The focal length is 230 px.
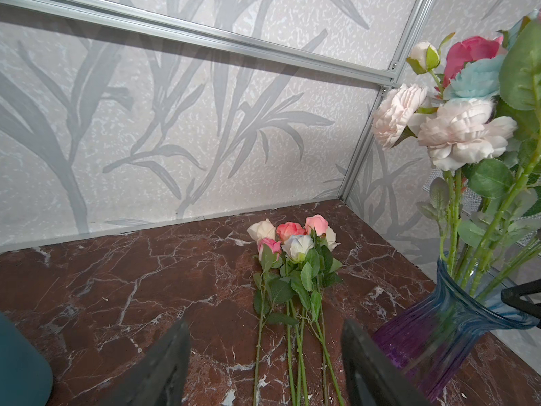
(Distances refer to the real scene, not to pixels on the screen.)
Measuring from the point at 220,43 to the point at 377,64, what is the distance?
1.555 ft

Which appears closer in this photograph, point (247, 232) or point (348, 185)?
point (247, 232)

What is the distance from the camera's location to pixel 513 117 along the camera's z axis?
0.720 ft

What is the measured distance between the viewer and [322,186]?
2.741 ft

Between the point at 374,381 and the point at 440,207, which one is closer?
the point at 374,381

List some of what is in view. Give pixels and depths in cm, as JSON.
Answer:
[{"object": "loose flowers", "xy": [293, 278], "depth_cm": 47.1}, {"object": "table", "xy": [117, 287], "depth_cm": 40.7}]

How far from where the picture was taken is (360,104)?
2.356 feet

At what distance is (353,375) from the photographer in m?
0.08

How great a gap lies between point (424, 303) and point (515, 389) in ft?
0.99

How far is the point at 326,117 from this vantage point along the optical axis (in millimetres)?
682

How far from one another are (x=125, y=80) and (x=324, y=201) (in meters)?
0.64

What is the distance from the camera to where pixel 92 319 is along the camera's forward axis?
1.174 ft

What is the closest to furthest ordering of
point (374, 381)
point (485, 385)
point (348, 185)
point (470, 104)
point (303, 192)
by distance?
point (374, 381) → point (470, 104) → point (485, 385) → point (303, 192) → point (348, 185)

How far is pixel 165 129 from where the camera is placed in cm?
48.2

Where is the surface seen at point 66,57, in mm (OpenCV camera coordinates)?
(-326, -217, 353)

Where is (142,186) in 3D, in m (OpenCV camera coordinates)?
(-0.298, -0.035, 0.520)

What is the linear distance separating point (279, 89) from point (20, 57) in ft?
1.51

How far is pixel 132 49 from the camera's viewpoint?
388 millimetres
